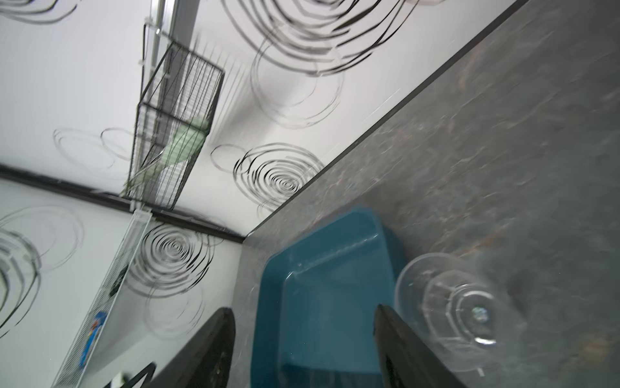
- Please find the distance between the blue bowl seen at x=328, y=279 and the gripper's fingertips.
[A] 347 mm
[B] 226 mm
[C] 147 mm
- [A]
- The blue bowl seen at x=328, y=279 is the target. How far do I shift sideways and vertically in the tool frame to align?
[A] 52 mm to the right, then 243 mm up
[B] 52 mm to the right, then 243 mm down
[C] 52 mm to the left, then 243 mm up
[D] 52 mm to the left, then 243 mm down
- [B]
